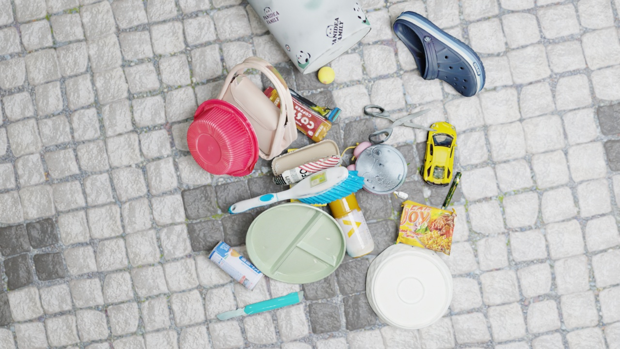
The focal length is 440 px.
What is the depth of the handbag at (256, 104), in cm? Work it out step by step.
Endpoints: (234, 66), (290, 144)
Real span: about 20.9 cm
Apparent span = sqrt((290 - 234)^2 + (144 - 66)^2) = 96 px
Distance from the camera = focal length * real span / apparent span = 440 * 20.9 / 96 = 95.8 cm
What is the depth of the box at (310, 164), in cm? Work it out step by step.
Endpoints: (273, 174), (338, 148)
Real span: about 15.9 cm
Apparent span = sqrt((338 - 273)^2 + (174 - 148)^2) = 70 px
Distance from the camera = focal length * real span / apparent span = 440 * 15.9 / 70 = 99.9 cm
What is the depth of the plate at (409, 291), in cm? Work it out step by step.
Endpoints: (365, 286), (453, 286)
Real span: about 20.5 cm
Apparent span = 453 - 365 = 88 px
Distance from the camera = focal length * real span / apparent span = 440 * 20.5 / 88 = 102.5 cm
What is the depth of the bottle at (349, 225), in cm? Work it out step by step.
Endpoints: (341, 198), (363, 255)
Real span: about 14.2 cm
Apparent span = sqrt((363 - 341)^2 + (255 - 198)^2) = 61 px
Distance from the camera = focal length * real span / apparent span = 440 * 14.2 / 61 = 102.4 cm
